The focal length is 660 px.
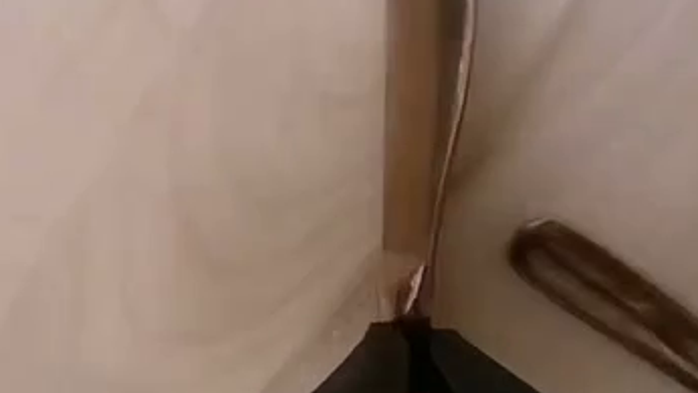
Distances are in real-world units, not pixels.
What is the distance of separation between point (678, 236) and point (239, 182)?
74 mm

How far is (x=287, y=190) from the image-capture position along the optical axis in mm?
113

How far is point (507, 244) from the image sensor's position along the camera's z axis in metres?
0.11

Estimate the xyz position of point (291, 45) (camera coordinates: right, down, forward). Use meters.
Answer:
(-0.009, -0.025, 0.110)

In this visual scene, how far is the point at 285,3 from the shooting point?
0.11 metres

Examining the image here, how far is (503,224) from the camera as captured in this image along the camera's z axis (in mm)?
106

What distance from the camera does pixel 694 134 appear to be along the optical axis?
0.10 m

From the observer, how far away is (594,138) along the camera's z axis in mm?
105

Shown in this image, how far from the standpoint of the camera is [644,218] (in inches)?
4.12

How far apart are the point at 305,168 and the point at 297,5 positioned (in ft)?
0.09

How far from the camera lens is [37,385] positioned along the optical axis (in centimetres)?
12.4

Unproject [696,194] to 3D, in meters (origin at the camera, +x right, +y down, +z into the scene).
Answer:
(0.056, 0.000, 0.103)

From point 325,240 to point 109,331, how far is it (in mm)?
44

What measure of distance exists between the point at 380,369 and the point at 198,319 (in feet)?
0.15

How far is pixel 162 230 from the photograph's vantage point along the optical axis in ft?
0.38

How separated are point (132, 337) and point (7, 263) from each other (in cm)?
2.7

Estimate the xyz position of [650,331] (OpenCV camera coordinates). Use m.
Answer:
(0.050, 0.022, 0.104)
